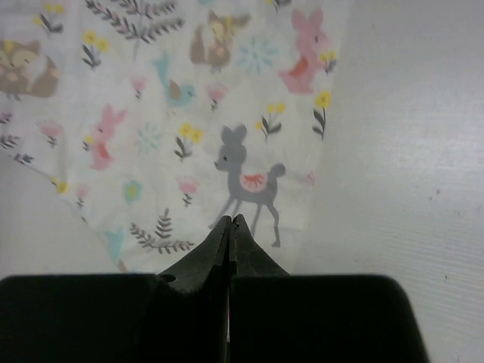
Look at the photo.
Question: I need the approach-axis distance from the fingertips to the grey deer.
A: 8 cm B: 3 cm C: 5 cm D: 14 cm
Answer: A

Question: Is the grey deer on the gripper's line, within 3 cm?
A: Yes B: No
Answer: B

